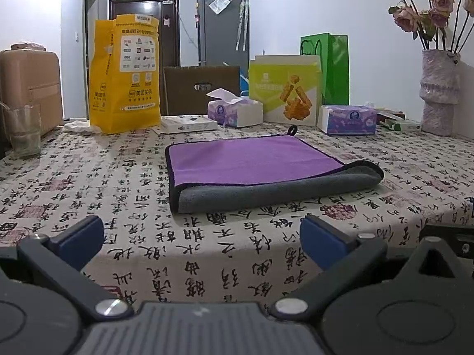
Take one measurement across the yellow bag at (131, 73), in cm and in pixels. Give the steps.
Actual size ~ 18.9 cm
Opposite edges: (89, 74), (159, 73)
Size in the image = sqrt((159 - 89)**2 + (74 - 73)**2) = 70 px
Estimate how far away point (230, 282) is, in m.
0.268
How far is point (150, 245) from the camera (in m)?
0.277
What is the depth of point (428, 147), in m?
0.556
